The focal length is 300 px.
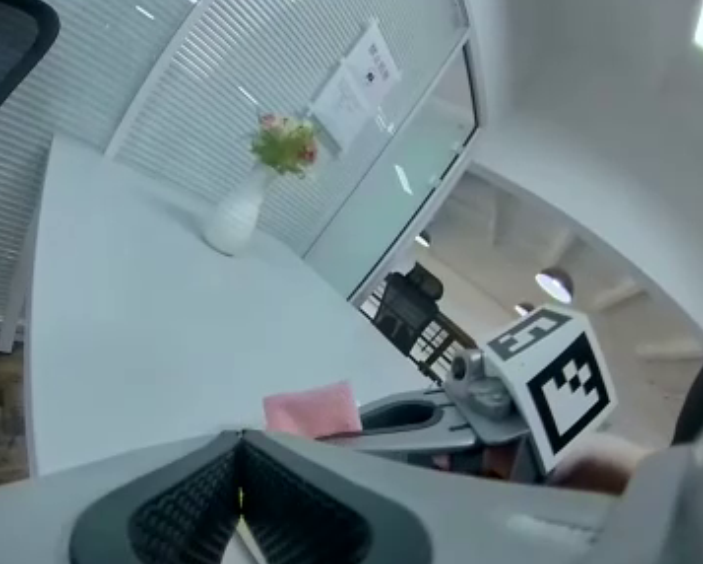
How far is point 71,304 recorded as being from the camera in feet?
0.547

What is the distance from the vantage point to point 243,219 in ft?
1.870

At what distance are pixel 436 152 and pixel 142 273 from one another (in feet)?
7.250

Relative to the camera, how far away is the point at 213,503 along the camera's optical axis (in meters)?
0.070

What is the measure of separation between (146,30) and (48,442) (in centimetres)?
93.9

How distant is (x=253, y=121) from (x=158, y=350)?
96.1 centimetres

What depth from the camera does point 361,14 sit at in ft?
3.221

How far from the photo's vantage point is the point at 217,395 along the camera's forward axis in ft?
0.742

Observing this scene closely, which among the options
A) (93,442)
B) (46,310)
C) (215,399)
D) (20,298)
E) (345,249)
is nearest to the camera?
(93,442)

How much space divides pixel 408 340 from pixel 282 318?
6.069ft

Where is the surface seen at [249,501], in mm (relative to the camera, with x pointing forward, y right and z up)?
(85, -30, -77)

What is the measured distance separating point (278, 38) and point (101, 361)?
1092 mm

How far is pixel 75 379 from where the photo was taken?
0.127 m

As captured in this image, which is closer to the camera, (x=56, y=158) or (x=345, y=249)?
(x=56, y=158)

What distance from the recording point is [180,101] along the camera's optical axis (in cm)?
69.6

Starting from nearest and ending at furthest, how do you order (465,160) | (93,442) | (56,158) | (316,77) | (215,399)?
(93,442), (215,399), (56,158), (316,77), (465,160)

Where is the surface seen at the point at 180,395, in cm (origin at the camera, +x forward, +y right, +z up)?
(19.3, -12.6, -9.0)

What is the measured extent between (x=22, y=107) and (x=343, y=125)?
118.8 cm

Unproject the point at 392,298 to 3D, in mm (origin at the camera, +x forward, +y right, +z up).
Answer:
(2256, 303, -121)

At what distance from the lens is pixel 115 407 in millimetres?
138

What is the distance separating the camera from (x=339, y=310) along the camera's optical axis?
35.54 inches

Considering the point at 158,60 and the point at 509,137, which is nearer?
the point at 158,60

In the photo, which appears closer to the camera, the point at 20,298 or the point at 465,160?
the point at 20,298
